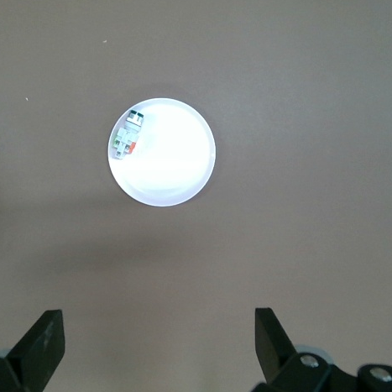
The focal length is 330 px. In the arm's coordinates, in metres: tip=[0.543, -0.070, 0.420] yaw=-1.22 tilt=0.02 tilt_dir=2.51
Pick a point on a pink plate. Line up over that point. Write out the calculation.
Pink plate: at (179, 174)
Where the gripper would land: (176, 200)
Error right in the image ≈ 0.004 m
Error up in the image ≈ 0.044 m
Image right, in the arm's axes = (cos(yaw), sin(yaw)) = (cos(-1.22), sin(-1.22)) = (0.344, -0.939)
Image up, in the arm's axes = (-sin(yaw), cos(yaw)) = (0.939, 0.344)
Move = error right · image right + error up · image up = 0.004 · (0.344, -0.939) + 0.044 · (0.939, 0.344) = (0.043, 0.011) m
Goal = tip + move = (0.543, -0.070) + (0.043, 0.011) = (0.586, -0.059) m
Length of the move = √(0.043² + 0.011²) = 0.044 m
Lined up to begin with (within 0.02 m)? 0.044 ≥ 0.02, so no
